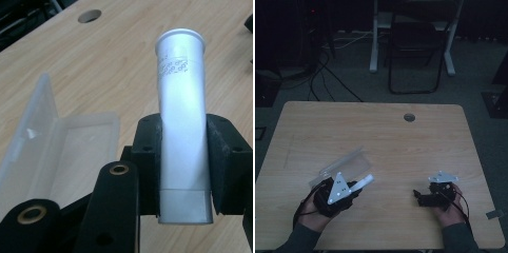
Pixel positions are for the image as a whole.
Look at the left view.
Do you know how wide the white tube at column 180, row 120 is? Roughly is fine. -> About 2 cm.
Camera distance of the white tube at column 180, row 120? Roughly is fine. -> About 10 cm.
